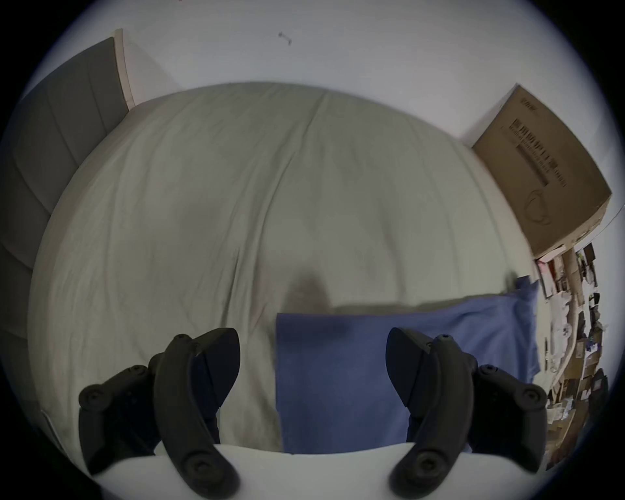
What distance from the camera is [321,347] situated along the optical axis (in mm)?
135

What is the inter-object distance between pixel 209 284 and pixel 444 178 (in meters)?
0.446

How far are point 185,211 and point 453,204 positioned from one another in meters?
0.420

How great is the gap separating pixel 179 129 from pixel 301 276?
35.8 centimetres

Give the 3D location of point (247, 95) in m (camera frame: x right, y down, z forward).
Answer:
(-0.161, -0.381, 0.331)

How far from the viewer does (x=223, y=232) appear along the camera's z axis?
0.168 meters

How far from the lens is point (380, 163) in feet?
0.889

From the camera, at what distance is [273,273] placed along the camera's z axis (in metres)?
0.159

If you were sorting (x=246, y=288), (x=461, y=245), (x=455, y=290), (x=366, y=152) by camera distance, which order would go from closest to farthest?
(x=246, y=288), (x=455, y=290), (x=461, y=245), (x=366, y=152)

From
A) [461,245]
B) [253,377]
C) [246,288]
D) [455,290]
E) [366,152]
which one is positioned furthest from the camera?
[366,152]

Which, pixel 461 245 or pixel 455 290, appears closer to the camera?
pixel 455 290

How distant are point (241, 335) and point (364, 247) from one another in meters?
0.144

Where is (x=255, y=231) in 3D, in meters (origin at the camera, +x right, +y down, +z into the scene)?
(-0.056, -0.018, 0.174)

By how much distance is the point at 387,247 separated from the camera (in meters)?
0.195

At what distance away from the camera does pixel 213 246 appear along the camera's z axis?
0.523 ft

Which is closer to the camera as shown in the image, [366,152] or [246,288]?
[246,288]

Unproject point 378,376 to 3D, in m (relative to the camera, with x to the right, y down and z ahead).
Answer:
(0.056, 0.108, 0.129)

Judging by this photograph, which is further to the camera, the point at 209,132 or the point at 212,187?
the point at 209,132

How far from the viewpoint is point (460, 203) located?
0.285 metres

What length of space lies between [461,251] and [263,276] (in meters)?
0.276

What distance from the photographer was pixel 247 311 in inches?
5.52

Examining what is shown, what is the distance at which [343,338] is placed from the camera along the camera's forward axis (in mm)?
141

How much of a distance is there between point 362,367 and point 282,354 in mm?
67
